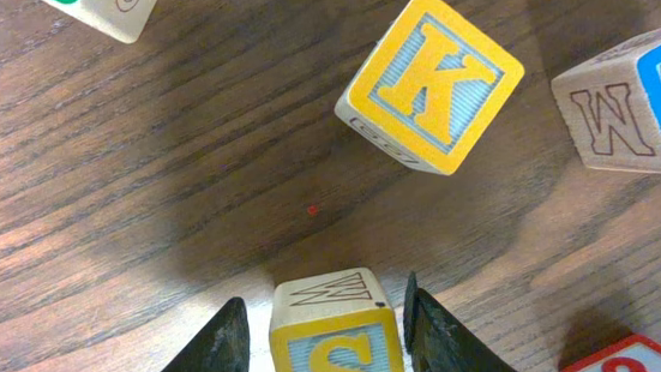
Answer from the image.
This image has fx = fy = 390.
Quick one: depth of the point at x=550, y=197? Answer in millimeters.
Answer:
122
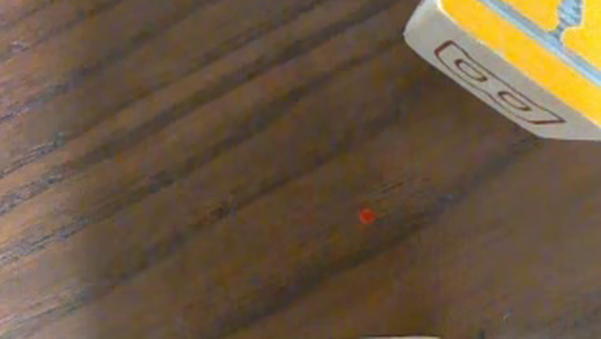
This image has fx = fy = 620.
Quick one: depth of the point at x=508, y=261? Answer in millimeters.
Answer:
103
